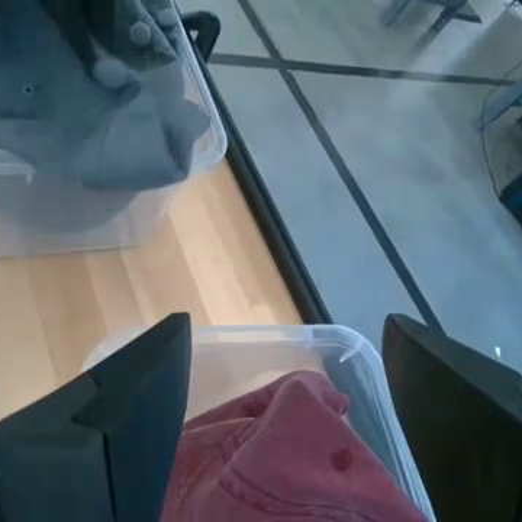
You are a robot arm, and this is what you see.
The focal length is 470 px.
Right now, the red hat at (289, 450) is 12.4 cm from the gripper tips.
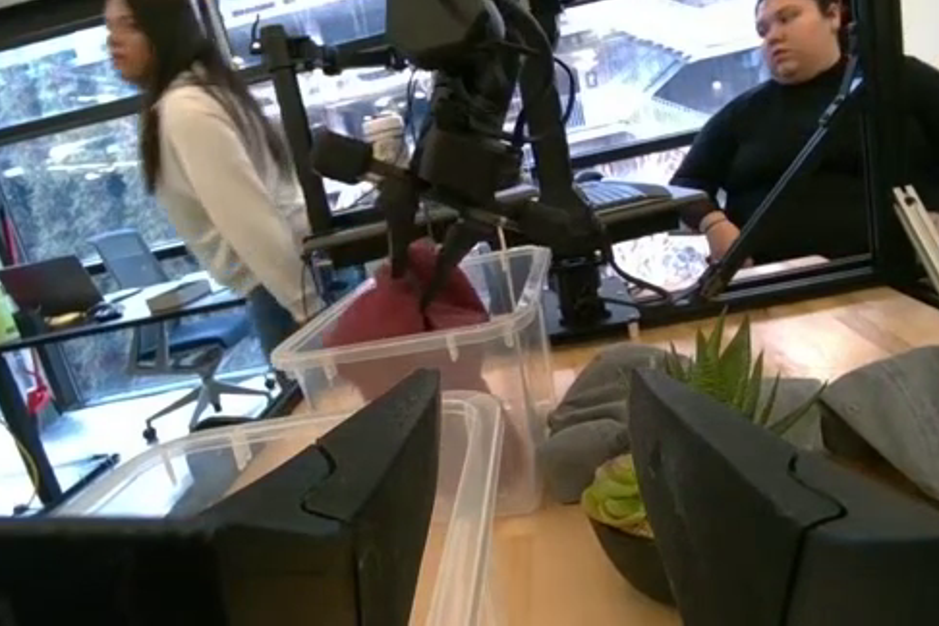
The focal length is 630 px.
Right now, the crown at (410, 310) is 37.0 cm from the gripper tips.
